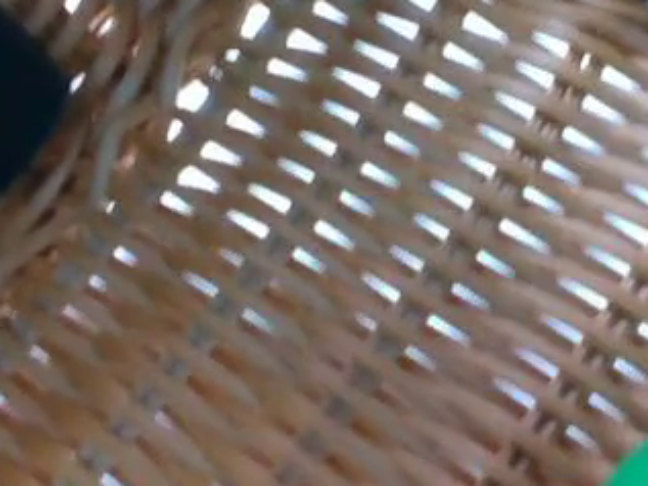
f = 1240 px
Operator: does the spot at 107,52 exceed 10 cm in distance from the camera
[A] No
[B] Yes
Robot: [B] Yes
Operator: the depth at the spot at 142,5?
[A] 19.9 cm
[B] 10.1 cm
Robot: [A] 19.9 cm
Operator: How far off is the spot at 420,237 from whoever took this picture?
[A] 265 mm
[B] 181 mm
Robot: [B] 181 mm
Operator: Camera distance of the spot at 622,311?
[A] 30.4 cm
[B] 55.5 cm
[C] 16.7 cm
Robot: [C] 16.7 cm
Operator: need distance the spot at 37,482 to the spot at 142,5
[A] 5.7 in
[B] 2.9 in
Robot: [B] 2.9 in
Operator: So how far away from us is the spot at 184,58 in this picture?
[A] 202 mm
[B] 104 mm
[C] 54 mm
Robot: [A] 202 mm
